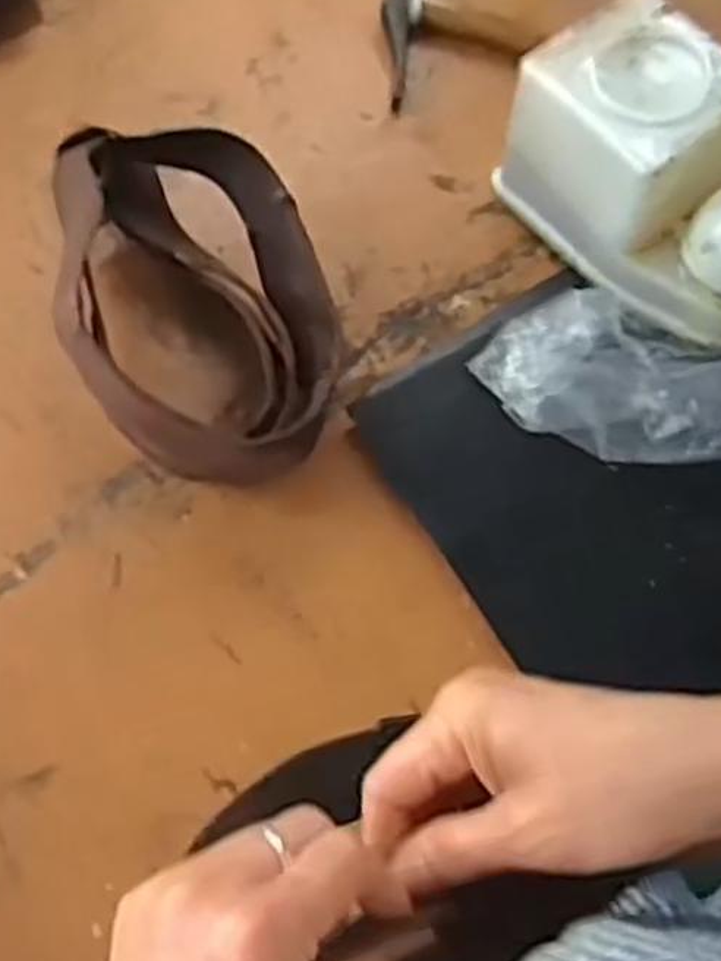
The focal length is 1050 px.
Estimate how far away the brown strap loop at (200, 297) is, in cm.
66.9
